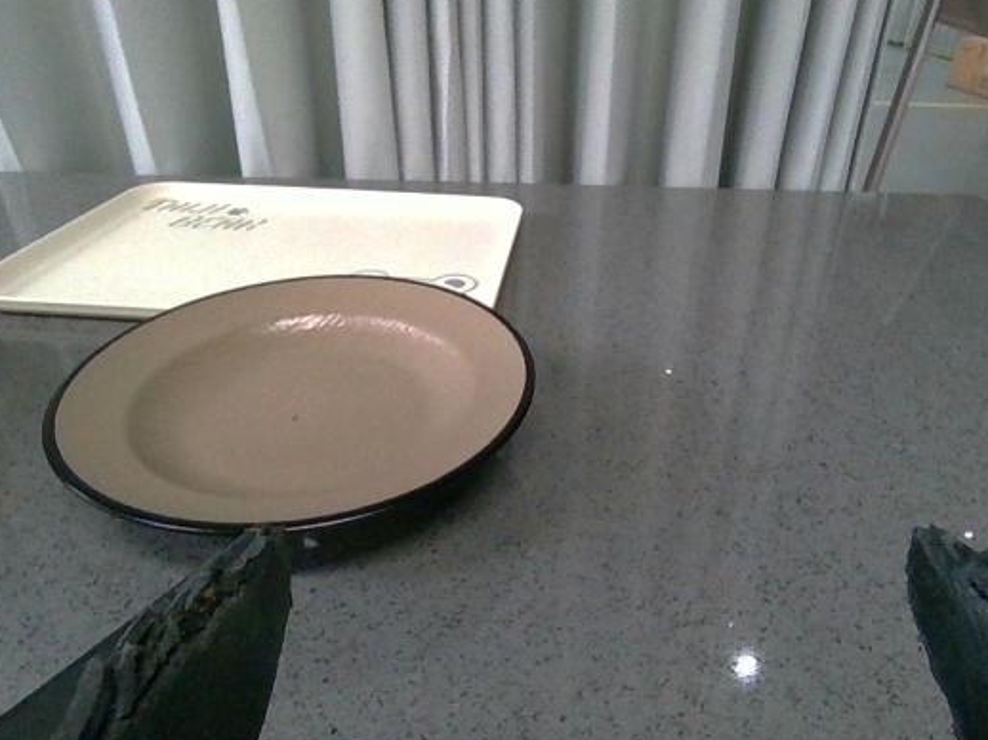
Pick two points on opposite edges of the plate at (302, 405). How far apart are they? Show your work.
Physical span ≈ 21.6 cm
Edges: (52, 403), (529, 403)
Span in the image = 529 - 52 = 477 px
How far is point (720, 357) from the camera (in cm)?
48.7
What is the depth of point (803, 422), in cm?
42.3
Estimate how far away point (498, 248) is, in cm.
63.7
